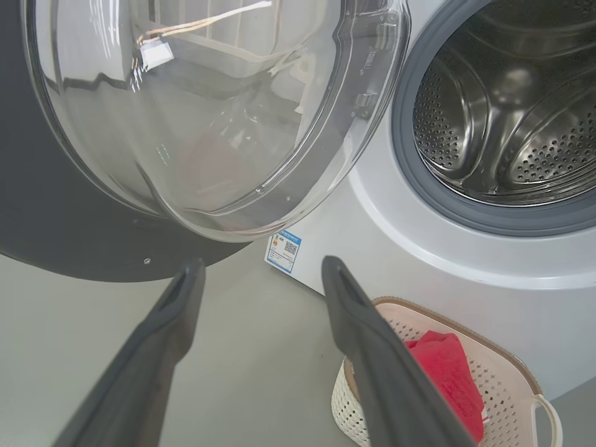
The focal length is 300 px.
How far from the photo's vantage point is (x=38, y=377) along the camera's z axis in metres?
0.45

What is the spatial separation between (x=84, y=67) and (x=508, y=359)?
69.1 centimetres

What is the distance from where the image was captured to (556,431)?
1.434ft

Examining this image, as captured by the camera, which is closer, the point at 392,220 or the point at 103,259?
the point at 103,259

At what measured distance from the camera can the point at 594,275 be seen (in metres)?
0.45

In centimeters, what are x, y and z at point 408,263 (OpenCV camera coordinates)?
(19.6, 7.3, 56.5)

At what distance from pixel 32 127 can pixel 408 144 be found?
479 millimetres

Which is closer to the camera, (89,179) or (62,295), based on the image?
(89,179)

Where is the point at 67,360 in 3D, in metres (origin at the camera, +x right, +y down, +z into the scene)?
(-0.418, 0.249, 0.488)

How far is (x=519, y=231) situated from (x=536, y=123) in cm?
39.3

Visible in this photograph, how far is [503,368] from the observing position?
0.54m

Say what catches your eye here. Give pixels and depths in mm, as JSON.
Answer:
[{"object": "basket", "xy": [510, 366], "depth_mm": 531}]

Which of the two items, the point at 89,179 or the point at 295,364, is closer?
the point at 89,179

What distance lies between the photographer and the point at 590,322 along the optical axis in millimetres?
462

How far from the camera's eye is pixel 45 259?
23.6 cm

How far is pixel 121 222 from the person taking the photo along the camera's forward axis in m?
0.27

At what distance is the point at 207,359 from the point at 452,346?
43.1 cm

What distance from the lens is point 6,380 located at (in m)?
0.43
